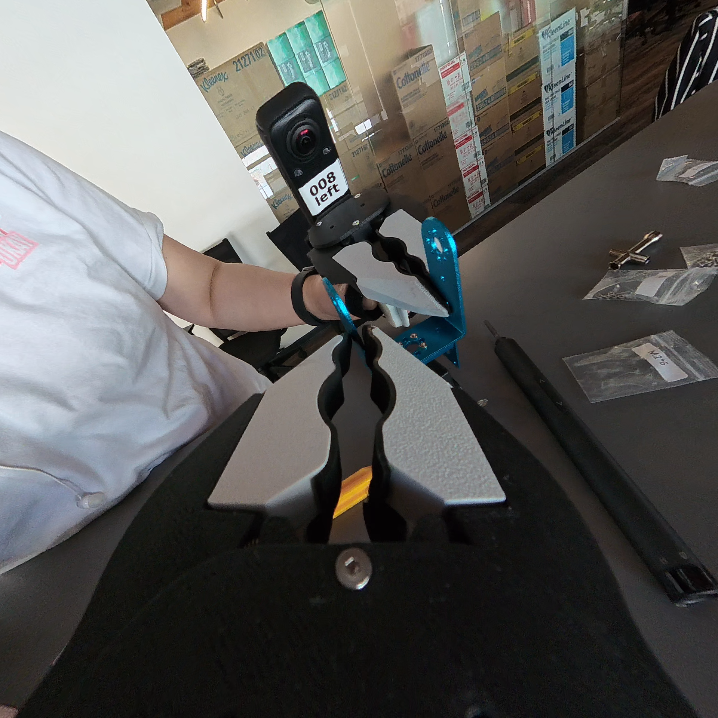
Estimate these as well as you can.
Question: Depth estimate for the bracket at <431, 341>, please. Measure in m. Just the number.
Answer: 0.171

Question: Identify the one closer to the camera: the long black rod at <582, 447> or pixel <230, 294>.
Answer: long black rod at <582, 447>

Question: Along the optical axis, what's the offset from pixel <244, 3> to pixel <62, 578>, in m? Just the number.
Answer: -2.949

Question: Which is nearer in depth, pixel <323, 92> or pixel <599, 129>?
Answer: pixel <323, 92>

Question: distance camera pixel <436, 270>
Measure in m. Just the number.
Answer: 0.158

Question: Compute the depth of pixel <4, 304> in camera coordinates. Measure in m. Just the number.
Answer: 0.255

